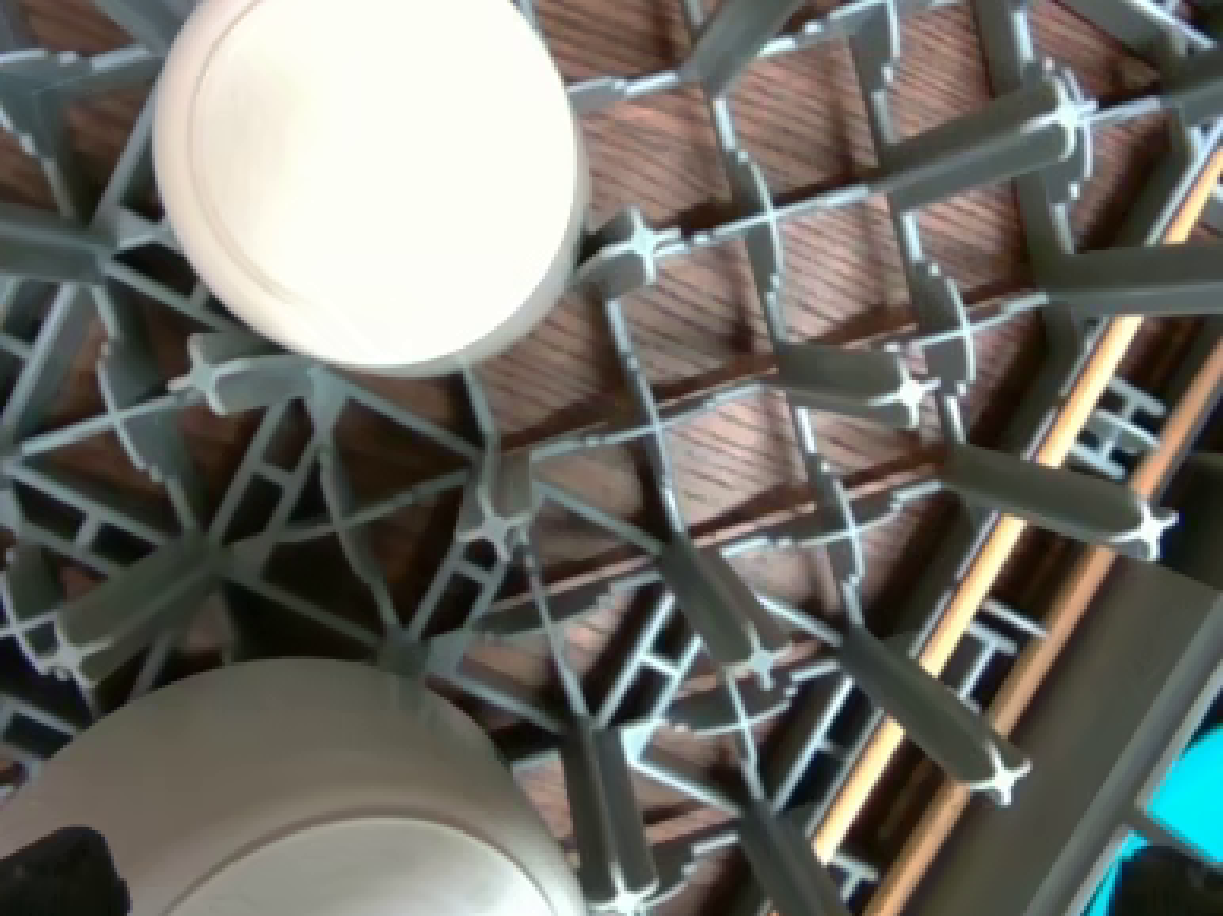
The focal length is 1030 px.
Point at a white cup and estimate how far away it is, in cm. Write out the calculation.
Pixel: (369, 156)
Edges: (153, 163), (587, 163)
Apparent span = 587 − 153 = 434 px
Real span ≈ 5.8 cm
Distance = focal length × real span / apparent span = 1030 × 5.8 / 434 = 13.8 cm
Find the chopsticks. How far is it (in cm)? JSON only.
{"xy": [974, 587], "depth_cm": 25.7}
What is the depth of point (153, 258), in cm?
23.4
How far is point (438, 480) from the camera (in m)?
0.250
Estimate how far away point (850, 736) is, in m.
0.273
